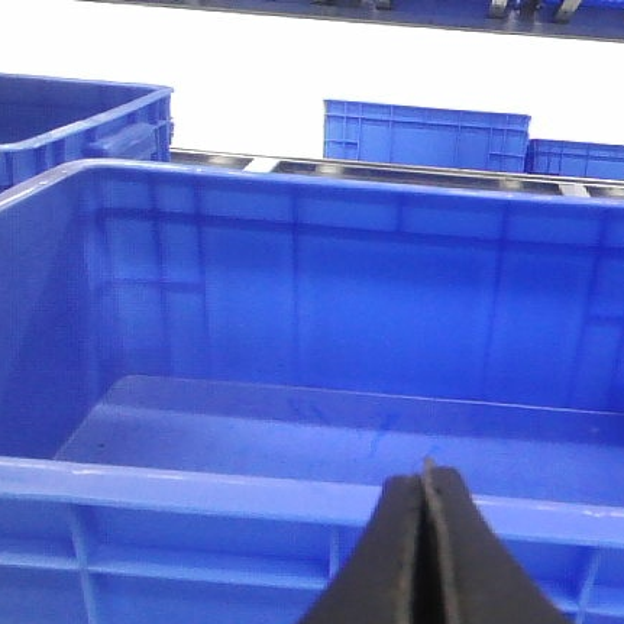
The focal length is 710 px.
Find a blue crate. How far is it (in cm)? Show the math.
Location: (393, 133)
Endpoints: (324, 128), (526, 144)
Apparent size = √((526 − 324)² + (144 − 128)²) = 203 px
Actual size ≈ 39.5 cm
Distance from the camera = focal length × actual size / apparent size = 710 × 39.5 / 203 = 138.2 cm
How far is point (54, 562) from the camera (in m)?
0.20
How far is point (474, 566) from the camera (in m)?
0.08
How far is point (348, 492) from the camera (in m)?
0.19
